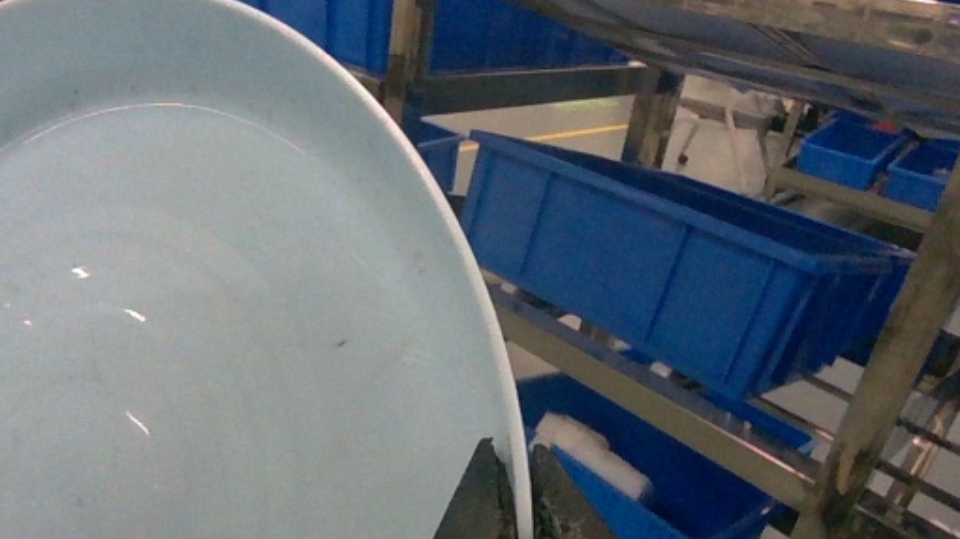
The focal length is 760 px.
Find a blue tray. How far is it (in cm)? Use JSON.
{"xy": [739, 290], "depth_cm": 78.7}
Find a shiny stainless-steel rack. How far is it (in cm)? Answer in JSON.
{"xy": [936, 64], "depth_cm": 58.7}
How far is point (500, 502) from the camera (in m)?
0.083
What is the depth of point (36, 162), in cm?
14.7
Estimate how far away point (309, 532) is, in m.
0.115
